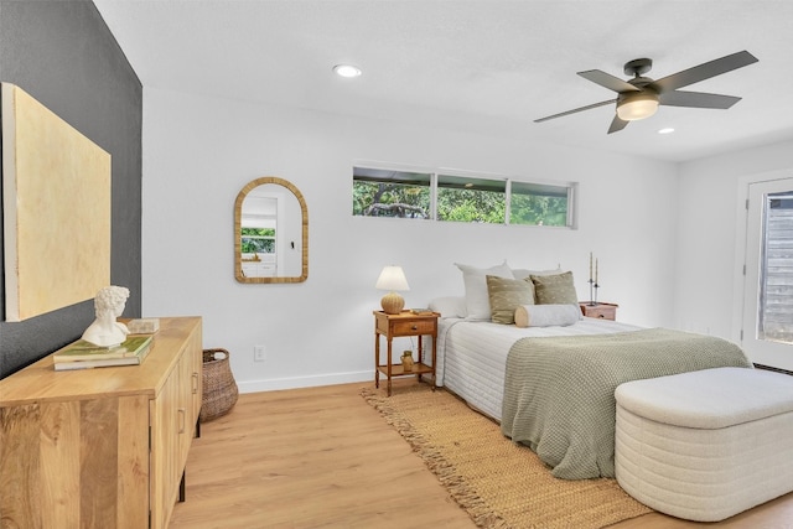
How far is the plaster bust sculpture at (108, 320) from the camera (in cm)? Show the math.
Opposite edges: (107, 286), (107, 348)
Actual size: about 23.1 cm
Size in pixels = 348 - 286 = 62 px
Focal length: about 410 px
Distance = focal length * actual size / size in pixels = 410 * 23.1 / 62 = 152.8 cm
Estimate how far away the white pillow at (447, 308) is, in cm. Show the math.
Opposite edges: (428, 307), (466, 307)
Actual size: about 33.9 cm
Size in pixels = 466 - 428 = 38 px
Distance = focal length * actual size / size in pixels = 410 * 33.9 / 38 = 365.8 cm
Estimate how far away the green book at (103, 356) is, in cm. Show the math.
Opposite edges: (53, 356), (150, 349)
Actual size: about 33.9 cm
Size in pixels = sqrt((150 - 53)^2 + (356 - 349)^2) = 97 px
Distance = focal length * actual size / size in pixels = 410 * 33.9 / 97 = 143.3 cm
